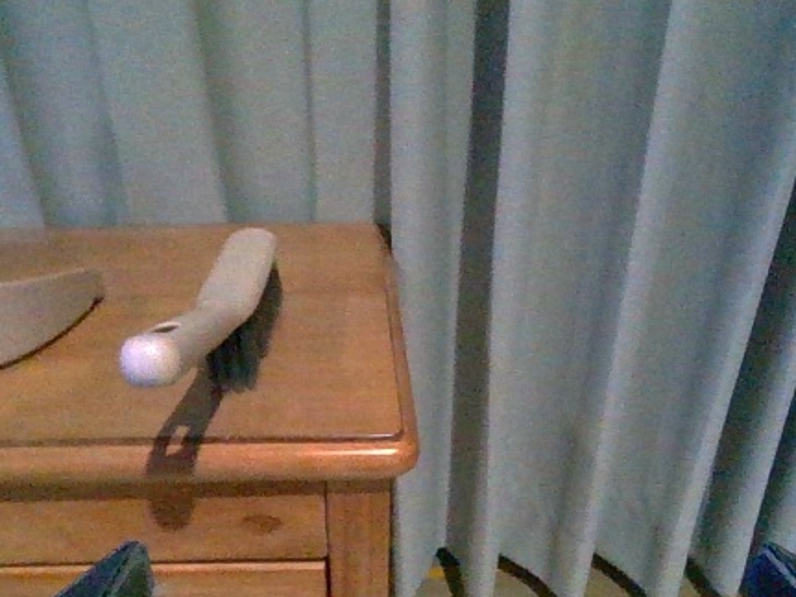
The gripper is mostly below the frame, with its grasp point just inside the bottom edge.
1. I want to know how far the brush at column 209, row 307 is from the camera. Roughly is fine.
Measured from the camera, the brush at column 209, row 307 is 395 millimetres away.
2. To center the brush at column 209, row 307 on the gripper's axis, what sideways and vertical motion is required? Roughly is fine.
The in-plane displacement from the gripper axis to the brush at column 209, row 307 amounts to 102 millimetres to the left and 82 millimetres down.
